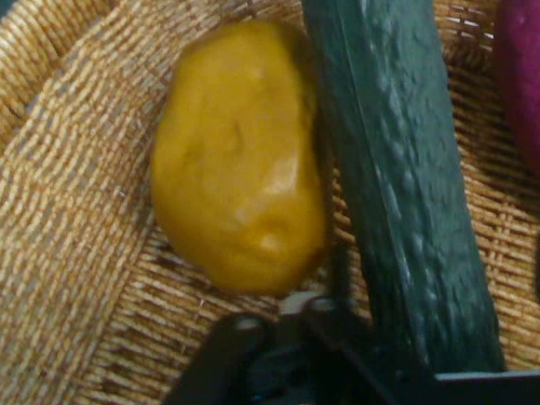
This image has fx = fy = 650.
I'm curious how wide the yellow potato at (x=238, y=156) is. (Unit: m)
0.052 metres
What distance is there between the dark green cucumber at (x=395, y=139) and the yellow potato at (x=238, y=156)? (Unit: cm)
4.9 centimetres
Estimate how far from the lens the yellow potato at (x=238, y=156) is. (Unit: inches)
7.6 inches
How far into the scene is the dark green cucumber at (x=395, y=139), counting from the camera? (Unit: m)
0.176 metres
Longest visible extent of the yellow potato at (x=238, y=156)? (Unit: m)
0.088 metres
